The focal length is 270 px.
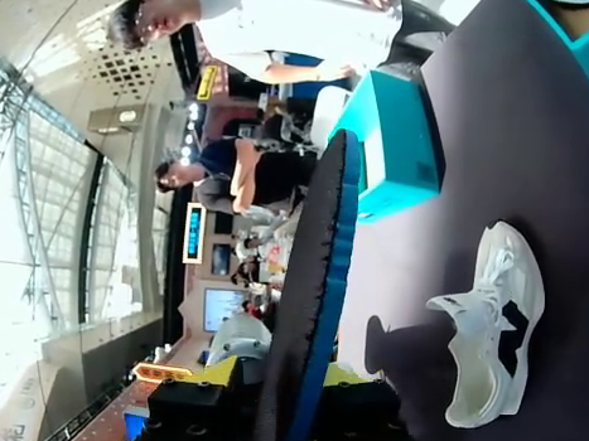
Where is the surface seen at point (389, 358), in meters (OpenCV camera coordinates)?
(0.261, 0.357, 0.609)

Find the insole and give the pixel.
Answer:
(314, 279)

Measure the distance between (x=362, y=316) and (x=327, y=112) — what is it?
3.847 ft

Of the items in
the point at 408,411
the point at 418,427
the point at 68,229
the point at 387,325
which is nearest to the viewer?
the point at 418,427

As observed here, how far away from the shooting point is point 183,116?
577.1 cm

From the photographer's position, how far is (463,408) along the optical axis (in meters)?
0.234

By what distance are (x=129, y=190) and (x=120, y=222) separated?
79.1 centimetres

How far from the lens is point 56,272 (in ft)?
11.520

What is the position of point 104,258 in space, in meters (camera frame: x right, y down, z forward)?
(-4.371, 0.733, 4.940)

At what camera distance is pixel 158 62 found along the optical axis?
4569 mm

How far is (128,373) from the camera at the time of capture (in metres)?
4.507

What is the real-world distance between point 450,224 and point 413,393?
1.256 feet

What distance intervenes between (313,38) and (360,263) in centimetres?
78.0

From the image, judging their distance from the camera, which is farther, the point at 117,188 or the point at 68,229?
the point at 117,188

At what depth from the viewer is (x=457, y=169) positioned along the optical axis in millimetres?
450

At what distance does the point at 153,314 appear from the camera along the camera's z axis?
6.069m

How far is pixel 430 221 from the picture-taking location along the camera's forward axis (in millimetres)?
531

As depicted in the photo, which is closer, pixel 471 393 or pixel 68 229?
pixel 471 393
